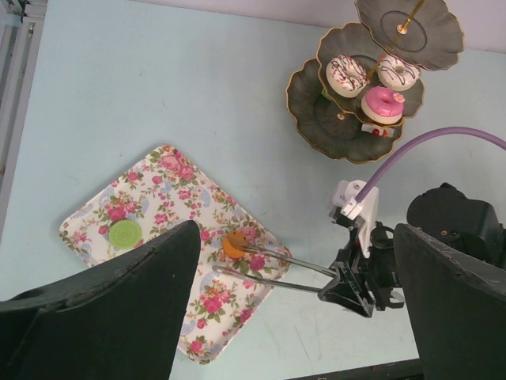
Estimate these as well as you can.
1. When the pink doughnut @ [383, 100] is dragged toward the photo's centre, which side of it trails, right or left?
Right
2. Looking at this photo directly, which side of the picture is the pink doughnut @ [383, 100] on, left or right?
Right
